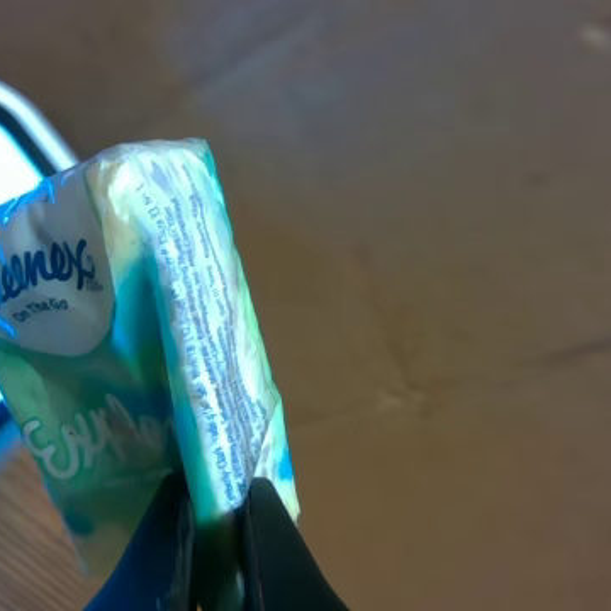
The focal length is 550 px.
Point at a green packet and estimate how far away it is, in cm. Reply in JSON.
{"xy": [92, 277], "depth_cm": 8.0}
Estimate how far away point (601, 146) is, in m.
0.160
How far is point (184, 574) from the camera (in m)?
0.068
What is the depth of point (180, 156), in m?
0.089
